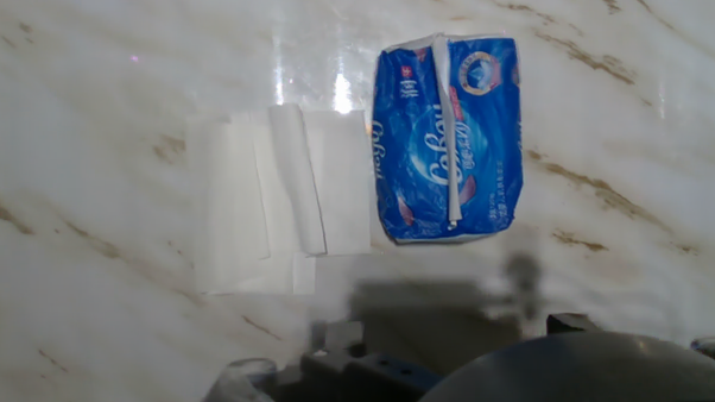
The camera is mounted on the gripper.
The camera is separated from the surface at x=665, y=81 by 17 inches.
The surface at x=665, y=81 and the surface at x=51, y=126 sit about 19 inches from each other.
The direct distance between the surface at x=535, y=14 and the surface at x=369, y=150 works out to 7 inches.
The depth of the surface at x=538, y=275 is 17 inches.
In camera coordinates, the surface at x=369, y=150 has a depth of 17 inches.
Measured from the camera, the surface at x=535, y=14 is 17 inches away.
